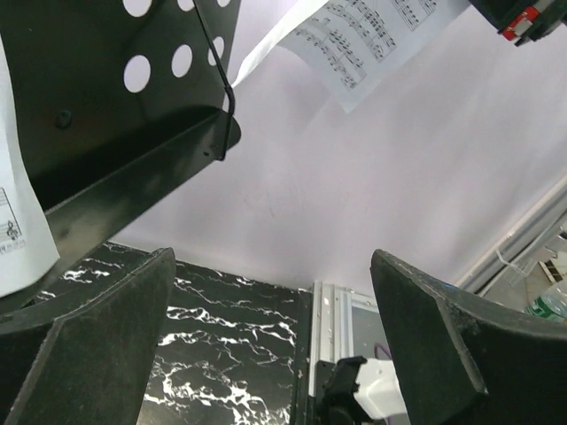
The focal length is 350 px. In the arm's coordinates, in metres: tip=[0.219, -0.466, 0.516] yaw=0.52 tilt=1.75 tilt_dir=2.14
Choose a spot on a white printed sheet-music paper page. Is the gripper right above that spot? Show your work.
White printed sheet-music paper page: at (28, 251)
Going straight down, the gripper lands: below the image
Error right in the image ≈ -0.105 m
Error up in the image ≈ 0.004 m
Image right, in the arm's axes = (cos(yaw), sin(yaw)) = (cos(0.52), sin(0.52)) = (0.868, 0.497)
Image up, in the arm's axes = (-sin(yaw), cos(yaw)) = (-0.497, 0.868)
Move = error right * image right + error up * image up = -0.105 * (0.868, 0.497) + 0.004 * (-0.497, 0.868) = (-0.093, -0.049) m
Goal = tip + move = (0.219, -0.466) + (-0.093, -0.049) = (0.126, -0.515) m
Distance to move = sqrt((-0.093)^2 + (-0.049)^2) = 0.105 m
Lined up (within 0.02 m)? 0.105 >= 0.02, so no
